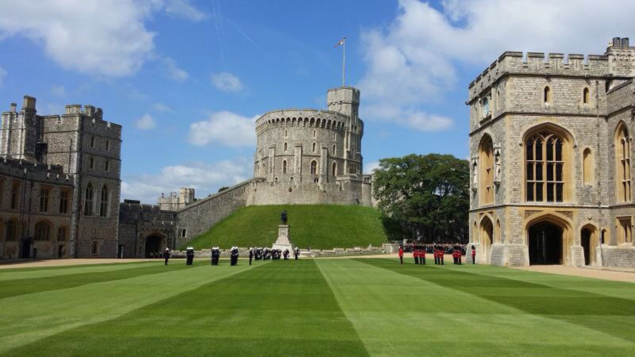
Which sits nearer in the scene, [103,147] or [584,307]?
[584,307]

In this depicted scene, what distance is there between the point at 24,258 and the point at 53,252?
5444 millimetres

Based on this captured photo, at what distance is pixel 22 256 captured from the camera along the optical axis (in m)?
52.2

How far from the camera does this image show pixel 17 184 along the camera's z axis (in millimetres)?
51719

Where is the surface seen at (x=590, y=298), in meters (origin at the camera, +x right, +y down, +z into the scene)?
(8.47, 3.71, 17.03)

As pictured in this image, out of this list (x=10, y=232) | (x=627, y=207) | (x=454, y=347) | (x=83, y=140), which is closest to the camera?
(x=454, y=347)

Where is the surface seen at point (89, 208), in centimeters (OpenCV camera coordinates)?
(-2556, 336, 6141)

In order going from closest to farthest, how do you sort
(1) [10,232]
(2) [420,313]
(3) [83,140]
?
(2) [420,313], (1) [10,232], (3) [83,140]

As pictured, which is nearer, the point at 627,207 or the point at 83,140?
the point at 627,207

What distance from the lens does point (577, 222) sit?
3603 centimetres

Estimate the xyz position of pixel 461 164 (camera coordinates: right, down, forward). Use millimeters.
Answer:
(18794, -1792, 71438)

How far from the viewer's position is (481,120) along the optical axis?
4166 cm

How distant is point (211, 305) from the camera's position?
14.7m

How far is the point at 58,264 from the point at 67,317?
101ft

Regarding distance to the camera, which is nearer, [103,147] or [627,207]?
[627,207]

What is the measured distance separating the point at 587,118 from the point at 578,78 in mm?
2740

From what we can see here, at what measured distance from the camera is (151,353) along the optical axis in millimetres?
8906

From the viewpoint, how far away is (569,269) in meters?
32.5

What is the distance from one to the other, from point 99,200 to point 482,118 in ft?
142

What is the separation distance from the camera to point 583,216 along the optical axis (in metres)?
36.0

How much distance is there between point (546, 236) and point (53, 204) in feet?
155

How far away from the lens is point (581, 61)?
122ft

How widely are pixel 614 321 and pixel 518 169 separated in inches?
987
